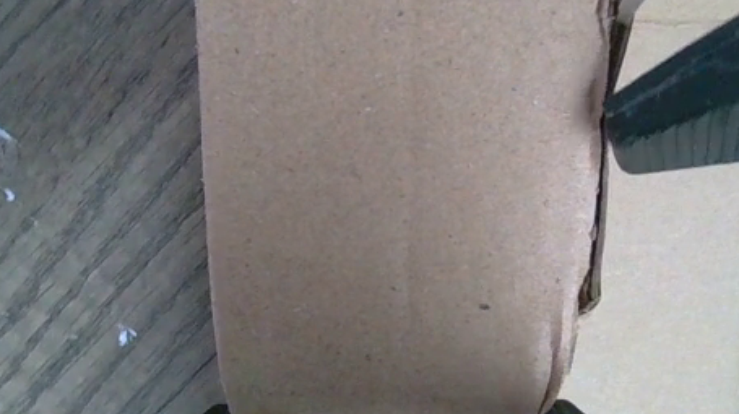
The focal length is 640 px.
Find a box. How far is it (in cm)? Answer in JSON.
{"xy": [411, 46], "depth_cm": 7.5}
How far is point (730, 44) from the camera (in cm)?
6.7
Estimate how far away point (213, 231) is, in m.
0.08
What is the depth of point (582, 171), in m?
0.08
